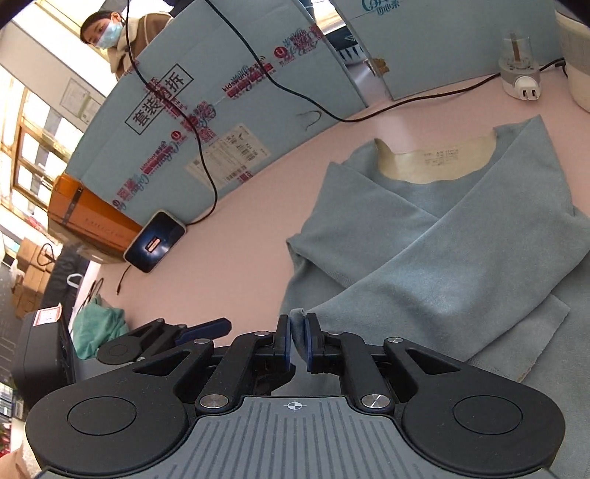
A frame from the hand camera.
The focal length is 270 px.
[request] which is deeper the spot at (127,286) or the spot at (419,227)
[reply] The spot at (127,286)
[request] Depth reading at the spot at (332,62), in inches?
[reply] 11.8 inches
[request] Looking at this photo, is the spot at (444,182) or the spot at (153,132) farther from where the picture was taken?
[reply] The spot at (153,132)
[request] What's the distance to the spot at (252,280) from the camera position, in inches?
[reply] 12.8 inches
